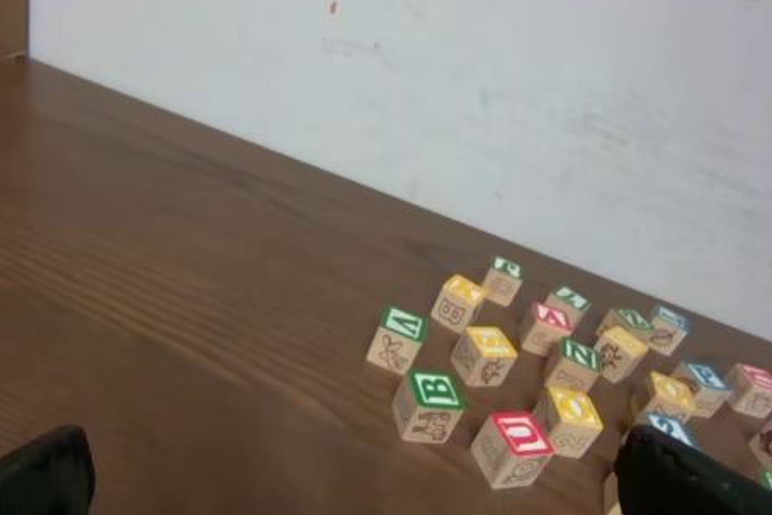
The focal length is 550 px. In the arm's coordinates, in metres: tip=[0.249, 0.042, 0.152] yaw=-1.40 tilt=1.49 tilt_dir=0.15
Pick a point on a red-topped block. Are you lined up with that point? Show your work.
Red-topped block: at (512, 446)
Where the gripper would land, going straight down: below the image
Gap right in the image ~ 0.134 m
Gap up in the image ~ 0.144 m
Image right, in the arm's axes = (cos(yaw), sin(yaw)) = (cos(-1.40), sin(-1.40)) = (0.170, -0.985)
Image up, in the arm's axes = (-sin(yaw), cos(yaw)) = (0.985, 0.170)
Move = gap right * image right + gap up * image up = 0.134 * (0.170, -0.985) + 0.144 * (0.985, 0.170) = (0.165, -0.108) m
Goal = tip + move = (0.249, 0.042) + (0.165, -0.108) = (0.414, -0.066) m
Distance to move = sqrt(0.165**2 + (-0.108)**2) = 0.197 m
Lined up (within 0.02 m)? 0.197 >= 0.02, so no
